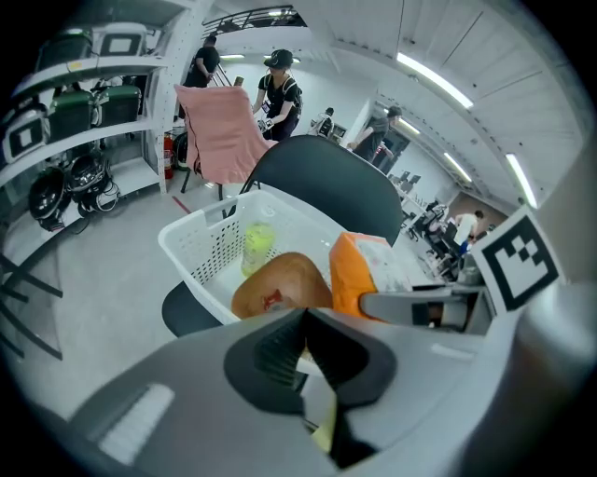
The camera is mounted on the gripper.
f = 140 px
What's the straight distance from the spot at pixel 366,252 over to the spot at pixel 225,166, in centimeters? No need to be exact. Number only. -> 92
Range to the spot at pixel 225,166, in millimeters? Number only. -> 741
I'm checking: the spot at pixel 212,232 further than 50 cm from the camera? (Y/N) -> N.
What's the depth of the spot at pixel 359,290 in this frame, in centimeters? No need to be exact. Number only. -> 15
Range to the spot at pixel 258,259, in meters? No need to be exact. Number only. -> 0.32
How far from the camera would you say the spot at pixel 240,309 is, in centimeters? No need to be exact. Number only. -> 26
